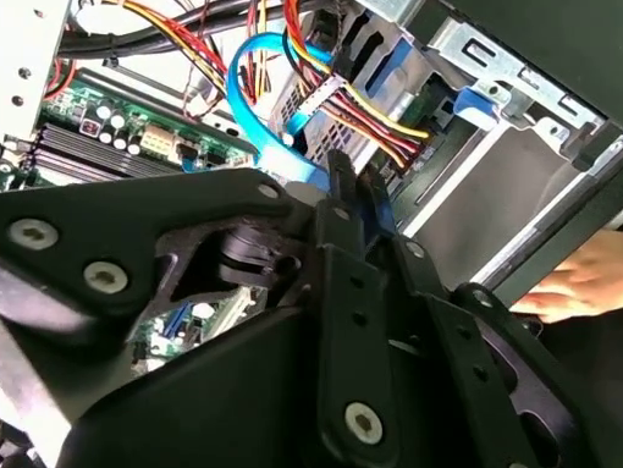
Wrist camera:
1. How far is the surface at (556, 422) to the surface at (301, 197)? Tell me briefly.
Best guess: 7.8 cm.
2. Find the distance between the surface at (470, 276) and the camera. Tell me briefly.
About 23.1 cm from the camera.
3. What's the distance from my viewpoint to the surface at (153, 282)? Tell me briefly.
Somewhere near 7.4 cm.
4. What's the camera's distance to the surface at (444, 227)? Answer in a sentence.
It's 29.0 cm away.
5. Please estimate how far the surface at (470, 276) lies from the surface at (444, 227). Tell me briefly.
approx 6.4 cm
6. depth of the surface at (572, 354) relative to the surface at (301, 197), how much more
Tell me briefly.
Around 50.6 cm deeper.
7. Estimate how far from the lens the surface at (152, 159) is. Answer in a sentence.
That's 32.4 cm.
